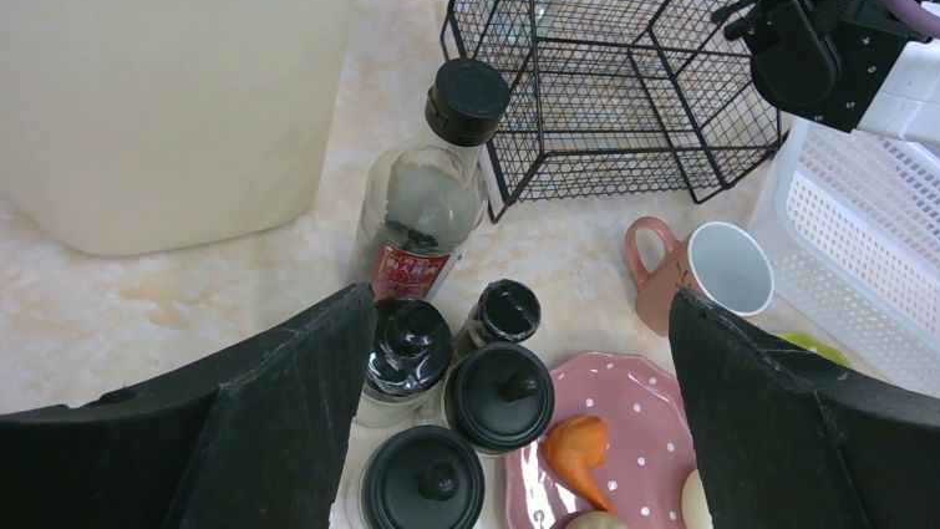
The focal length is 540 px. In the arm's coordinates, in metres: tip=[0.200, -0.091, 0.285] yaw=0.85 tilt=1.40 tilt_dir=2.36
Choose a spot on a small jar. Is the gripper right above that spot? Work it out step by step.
Small jar: pixel (410, 357)
Going straight down, the gripper lands at: (382, 444)
Offset right in the image ≈ -0.005 m, after correcting for the viewing angle (in raw pixels, the point is right of the landing spot)
Offset up in the image ≈ 0.027 m
Image right, in the arm's axes = (cos(yaw), sin(yaw)) = (cos(0.85), sin(0.85)) = (0.660, 0.751)
Image up, in the arm's axes = (-sin(yaw), cos(yaw)) = (-0.751, 0.660)
Move = offset right × image right + offset up × image up = -0.005 × (0.660, 0.751) + 0.027 × (-0.751, 0.660) = (-0.024, 0.014) m
Goal = tip + move = (0.200, -0.091) + (-0.024, 0.014) = (0.176, -0.077) m
Length of the move = √((-0.024)² + 0.014²) = 0.028 m
Lined up (within 0.02 m)? 0.028 ≥ 0.02, so no
